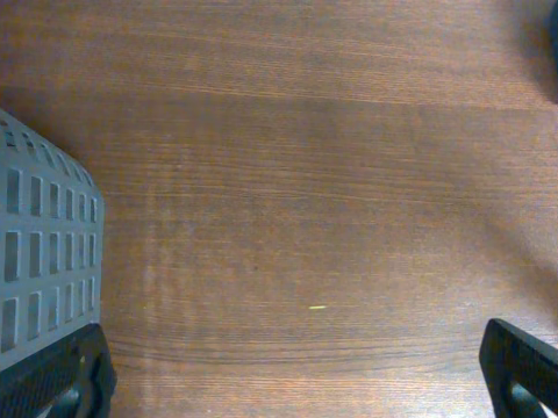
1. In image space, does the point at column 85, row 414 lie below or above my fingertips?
In the image, the point at column 85, row 414 is below the fingertips.
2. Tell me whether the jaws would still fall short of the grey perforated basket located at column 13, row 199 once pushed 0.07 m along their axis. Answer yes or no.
Yes.
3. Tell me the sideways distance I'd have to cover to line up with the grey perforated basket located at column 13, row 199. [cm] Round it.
Approximately 15 cm left.
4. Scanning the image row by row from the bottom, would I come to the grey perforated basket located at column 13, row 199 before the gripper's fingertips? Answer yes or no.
No.
